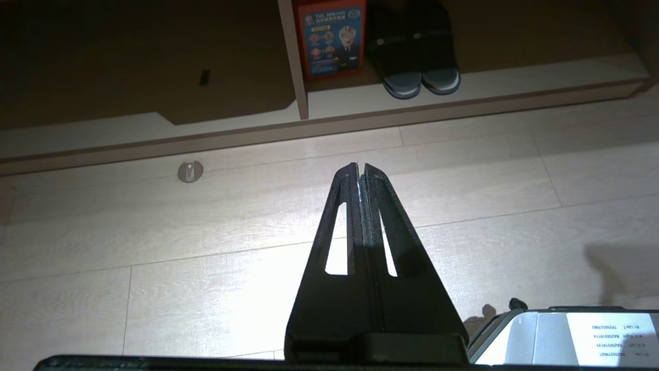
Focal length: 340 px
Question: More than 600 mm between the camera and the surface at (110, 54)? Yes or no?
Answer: Yes.

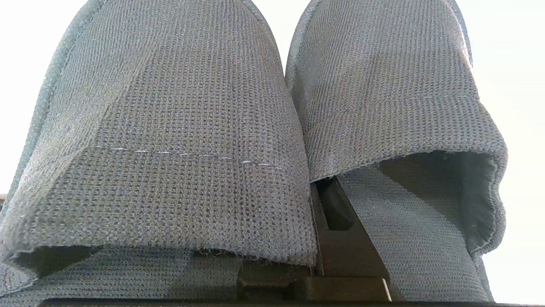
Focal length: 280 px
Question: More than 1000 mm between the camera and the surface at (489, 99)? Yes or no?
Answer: No.

